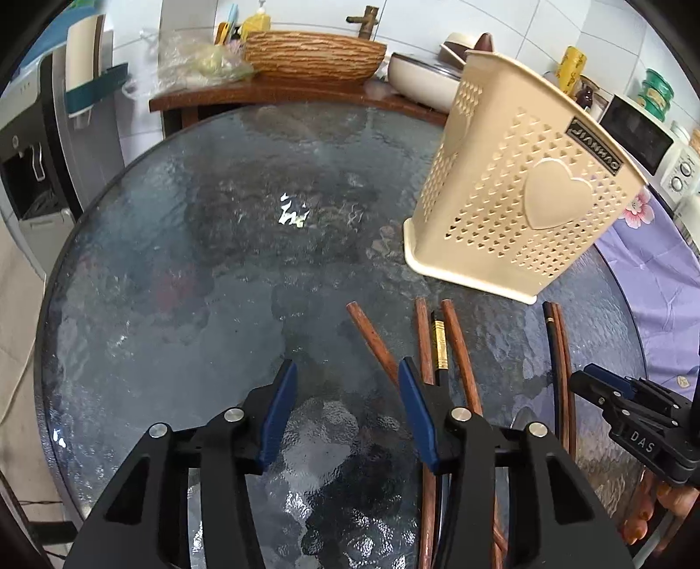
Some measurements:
depth from camera for the surface at (347, 67)
Roughly is fine. Spell it out.
Forty-seven centimetres.
depth from camera for the surface at (429, 95)
Roughly is fine. Spell it out.
Fifty-one centimetres.
At what distance from the camera does the surface at (256, 398) appear? Roughly is fine. Spell it out.
Nine centimetres.
How far apart, point to point, are the surface at (466, 109) and the surface at (256, 398)? Roughly is fine. Spell it out.
Eighteen centimetres.
